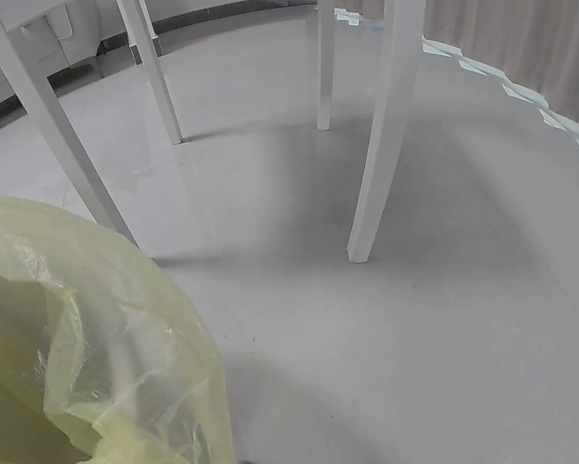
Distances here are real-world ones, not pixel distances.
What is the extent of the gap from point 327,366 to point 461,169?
1.634ft

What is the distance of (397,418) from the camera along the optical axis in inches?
11.18

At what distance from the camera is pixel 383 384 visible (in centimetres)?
31.0

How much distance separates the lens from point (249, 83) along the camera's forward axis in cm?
91.4

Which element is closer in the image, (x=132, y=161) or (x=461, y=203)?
(x=461, y=203)

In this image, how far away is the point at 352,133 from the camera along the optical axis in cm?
67.8

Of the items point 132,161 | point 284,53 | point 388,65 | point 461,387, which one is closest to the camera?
point 388,65

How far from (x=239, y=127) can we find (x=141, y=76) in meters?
0.762

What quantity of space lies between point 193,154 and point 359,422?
23.07 inches

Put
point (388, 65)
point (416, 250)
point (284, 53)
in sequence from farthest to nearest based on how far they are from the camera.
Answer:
point (284, 53)
point (416, 250)
point (388, 65)

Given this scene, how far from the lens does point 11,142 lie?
0.891 metres

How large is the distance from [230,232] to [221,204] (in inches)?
2.75

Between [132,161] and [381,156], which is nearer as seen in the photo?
[381,156]

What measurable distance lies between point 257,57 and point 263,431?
4.019ft

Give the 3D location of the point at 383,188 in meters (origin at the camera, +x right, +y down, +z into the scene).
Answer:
(0.104, -0.049, 0.341)

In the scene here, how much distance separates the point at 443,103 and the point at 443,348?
29.36 inches

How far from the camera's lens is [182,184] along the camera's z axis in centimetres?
55.9

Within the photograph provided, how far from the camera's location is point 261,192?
0.535 m

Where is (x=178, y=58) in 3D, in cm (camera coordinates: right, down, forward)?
(-44.4, -80.6, 124.4)

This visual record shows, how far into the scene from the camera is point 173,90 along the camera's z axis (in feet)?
3.085

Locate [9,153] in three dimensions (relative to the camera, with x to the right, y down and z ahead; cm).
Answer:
(-99.7, -37.4, 81.6)

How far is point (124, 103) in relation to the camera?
91.8 centimetres

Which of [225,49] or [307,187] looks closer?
[307,187]
